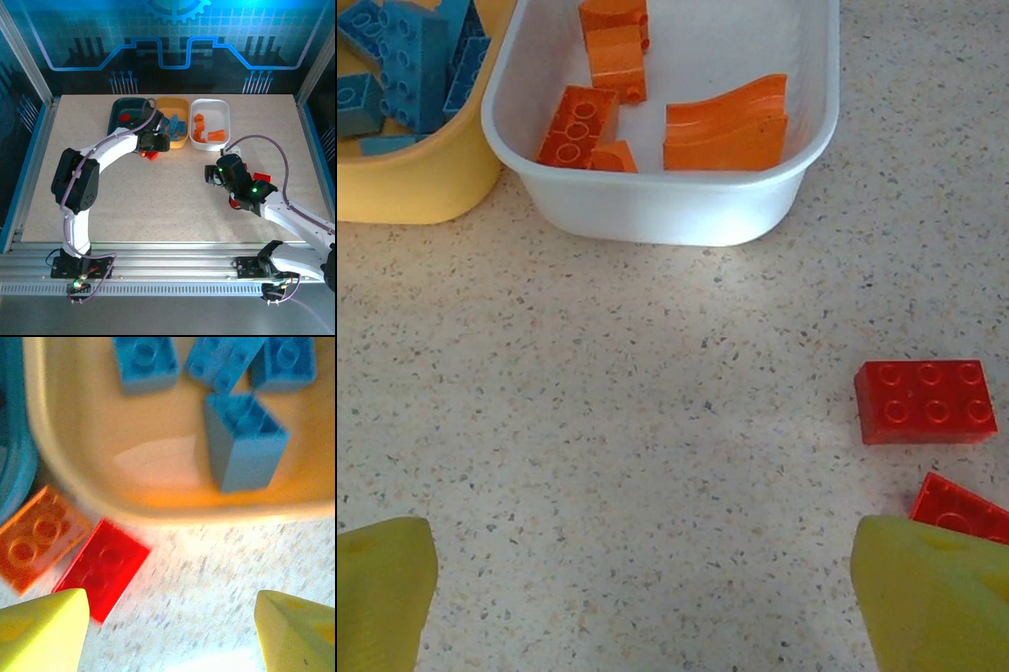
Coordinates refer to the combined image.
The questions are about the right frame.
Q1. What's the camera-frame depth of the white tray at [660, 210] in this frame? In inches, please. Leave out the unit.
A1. 9.9

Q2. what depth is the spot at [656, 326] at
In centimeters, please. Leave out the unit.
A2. 27.3

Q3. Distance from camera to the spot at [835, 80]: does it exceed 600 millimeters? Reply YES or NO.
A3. NO

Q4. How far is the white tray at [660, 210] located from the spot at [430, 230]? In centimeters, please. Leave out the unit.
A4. 14.3

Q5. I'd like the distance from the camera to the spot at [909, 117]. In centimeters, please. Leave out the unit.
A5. 32.7

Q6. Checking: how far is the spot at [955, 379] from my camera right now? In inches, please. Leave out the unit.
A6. 9.2

